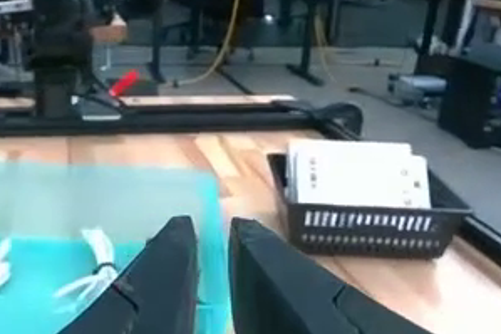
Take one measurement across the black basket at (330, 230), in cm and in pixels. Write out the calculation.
Actual size ≈ 14.3 cm
Opposite edges: (280, 202), (459, 224)
Size in the image = √((459 - 280)² + (224 - 202)²) = 180 px
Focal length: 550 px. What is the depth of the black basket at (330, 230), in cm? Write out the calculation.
Depth = focal length × actual size / size in the image = 550 × 14.3 / 180 = 43.7 cm
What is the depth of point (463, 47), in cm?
354.4
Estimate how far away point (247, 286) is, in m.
0.091
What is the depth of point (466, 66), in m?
3.297
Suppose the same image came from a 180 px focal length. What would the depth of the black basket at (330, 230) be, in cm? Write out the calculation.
Depth = focal length × actual size / size in the image = 180 × 14.3 / 180 = 14.3 cm
